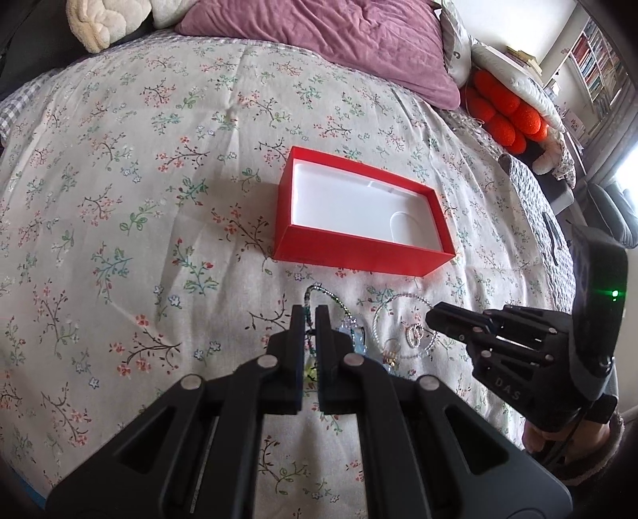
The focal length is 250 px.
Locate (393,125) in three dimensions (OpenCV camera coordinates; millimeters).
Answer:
(151, -224, 376)

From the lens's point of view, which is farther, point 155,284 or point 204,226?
point 204,226

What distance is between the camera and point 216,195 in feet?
0.743

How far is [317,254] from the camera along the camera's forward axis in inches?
8.36

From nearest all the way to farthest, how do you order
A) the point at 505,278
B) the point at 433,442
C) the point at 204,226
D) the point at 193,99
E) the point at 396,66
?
the point at 433,442, the point at 204,226, the point at 193,99, the point at 505,278, the point at 396,66

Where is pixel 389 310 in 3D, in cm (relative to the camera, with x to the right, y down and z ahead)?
(8.0, 5.8, 22.9)

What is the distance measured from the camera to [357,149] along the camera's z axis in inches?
12.79

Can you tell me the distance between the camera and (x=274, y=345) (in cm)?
9.0

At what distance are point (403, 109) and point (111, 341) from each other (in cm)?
56.1

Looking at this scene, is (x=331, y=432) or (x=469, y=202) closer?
(x=331, y=432)

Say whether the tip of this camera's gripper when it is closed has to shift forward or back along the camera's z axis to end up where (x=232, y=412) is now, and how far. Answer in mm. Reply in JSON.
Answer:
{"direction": "back", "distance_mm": 77}

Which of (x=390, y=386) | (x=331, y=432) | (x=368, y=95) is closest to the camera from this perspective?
(x=390, y=386)

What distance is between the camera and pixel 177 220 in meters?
0.197

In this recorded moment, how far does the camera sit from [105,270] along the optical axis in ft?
0.510

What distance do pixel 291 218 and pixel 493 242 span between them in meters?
0.392

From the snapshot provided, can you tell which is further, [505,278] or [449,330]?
[505,278]

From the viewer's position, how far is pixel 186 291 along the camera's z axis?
0.175 meters

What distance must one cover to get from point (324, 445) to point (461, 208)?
0.398 m

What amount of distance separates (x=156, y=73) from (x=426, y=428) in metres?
0.469

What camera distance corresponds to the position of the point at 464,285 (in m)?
0.281

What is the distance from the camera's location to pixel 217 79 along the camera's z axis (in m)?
0.275

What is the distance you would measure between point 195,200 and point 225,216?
3.6 centimetres

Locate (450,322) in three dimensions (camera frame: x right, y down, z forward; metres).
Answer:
(0.110, 0.055, 0.162)

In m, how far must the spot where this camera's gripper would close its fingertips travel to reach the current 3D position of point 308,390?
0.086

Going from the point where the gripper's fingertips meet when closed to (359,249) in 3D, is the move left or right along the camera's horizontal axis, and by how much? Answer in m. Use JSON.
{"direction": "right", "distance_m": 0.043}

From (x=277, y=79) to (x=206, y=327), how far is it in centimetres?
35.1

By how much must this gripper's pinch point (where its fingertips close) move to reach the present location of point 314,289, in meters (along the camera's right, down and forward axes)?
(0.005, -0.002, 0.084)
